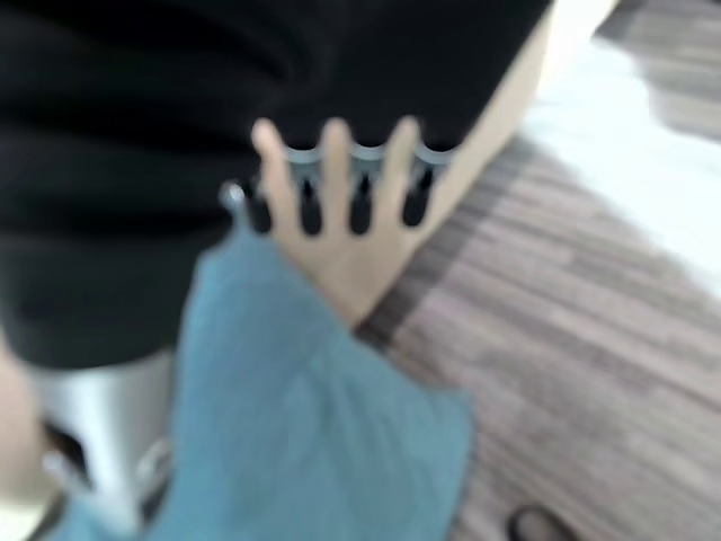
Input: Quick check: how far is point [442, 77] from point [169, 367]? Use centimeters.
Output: roughly 11.7 centimeters
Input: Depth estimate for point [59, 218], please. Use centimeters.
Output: roughly 6.2 centimeters
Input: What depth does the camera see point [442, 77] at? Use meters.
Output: roughly 0.073 meters
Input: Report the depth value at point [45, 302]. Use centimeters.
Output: roughly 7.4 centimeters
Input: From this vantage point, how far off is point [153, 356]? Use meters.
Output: roughly 0.095 meters
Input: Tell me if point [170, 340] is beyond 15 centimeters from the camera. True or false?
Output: false
